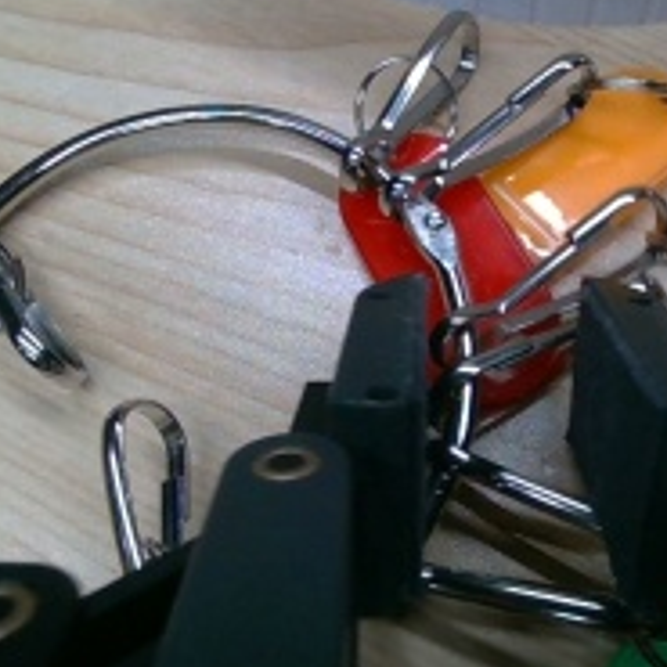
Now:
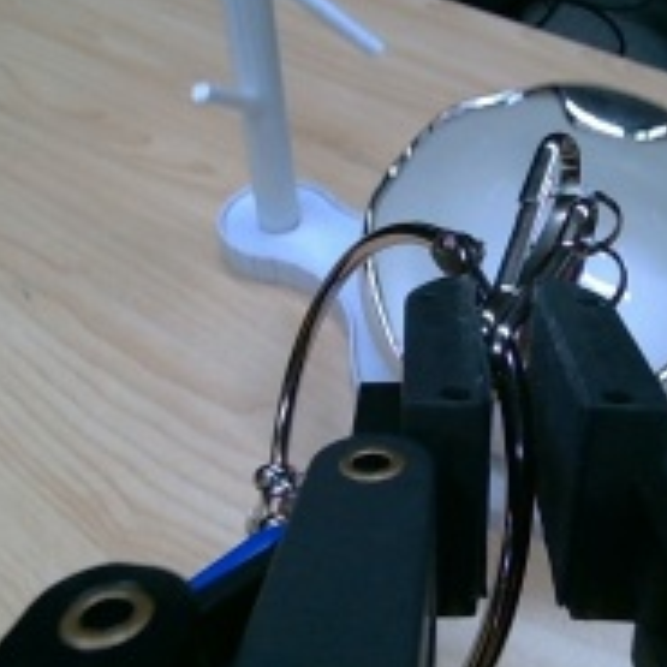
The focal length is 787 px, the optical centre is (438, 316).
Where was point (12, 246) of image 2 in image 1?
out of view
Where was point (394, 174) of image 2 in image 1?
out of view
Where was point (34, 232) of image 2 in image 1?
out of view
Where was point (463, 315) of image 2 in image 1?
on the gripper
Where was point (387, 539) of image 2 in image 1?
on the gripper
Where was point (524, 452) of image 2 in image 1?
on the gripper
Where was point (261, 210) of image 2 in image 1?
out of view
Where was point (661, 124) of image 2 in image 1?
out of view
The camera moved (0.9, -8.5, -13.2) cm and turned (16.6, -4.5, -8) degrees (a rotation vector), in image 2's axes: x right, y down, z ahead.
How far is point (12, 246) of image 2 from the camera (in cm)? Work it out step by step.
Match in image 1: out of view, so can't triangulate
Estimated depth ~ 38.4 cm
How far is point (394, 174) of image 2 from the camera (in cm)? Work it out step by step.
Match in image 1: out of view, so can't triangulate
Estimated depth ~ 27.9 cm
